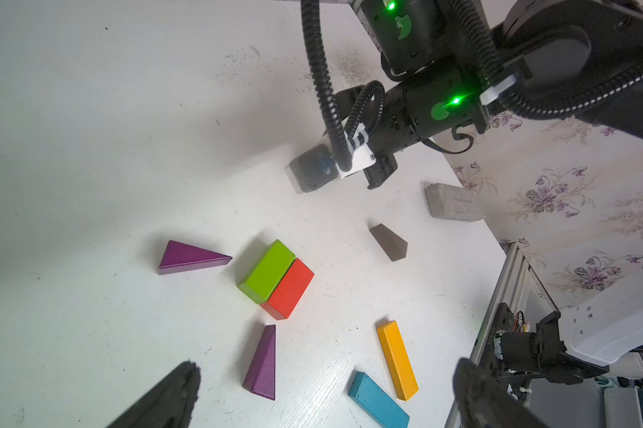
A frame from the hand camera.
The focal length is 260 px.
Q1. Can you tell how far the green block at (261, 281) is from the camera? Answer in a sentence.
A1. It's roughly 10.7 in from the lens.

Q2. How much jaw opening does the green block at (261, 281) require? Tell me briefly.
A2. About 1.2 in, judging by the image.

